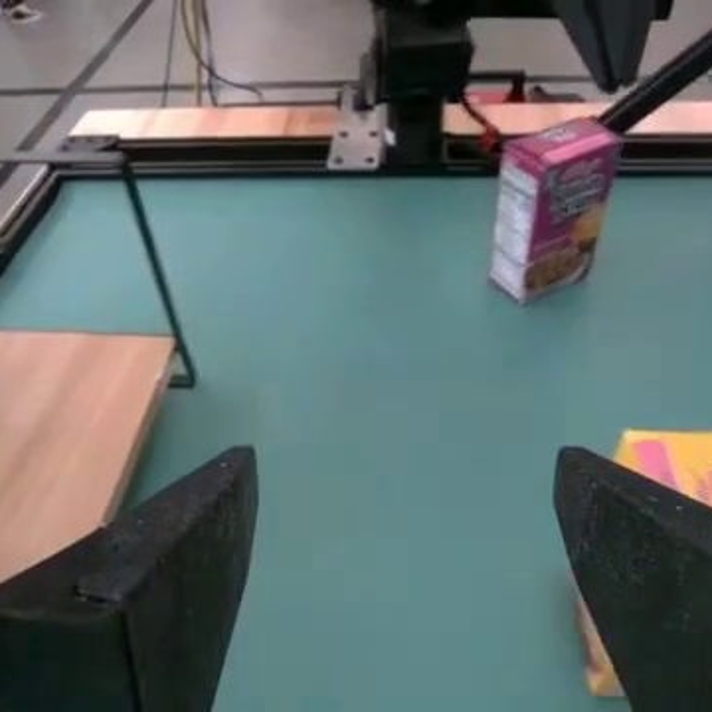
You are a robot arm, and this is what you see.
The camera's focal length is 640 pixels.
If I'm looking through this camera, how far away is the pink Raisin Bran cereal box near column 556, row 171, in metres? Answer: 0.429 m
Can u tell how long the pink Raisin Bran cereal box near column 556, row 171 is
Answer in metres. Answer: 0.128 m
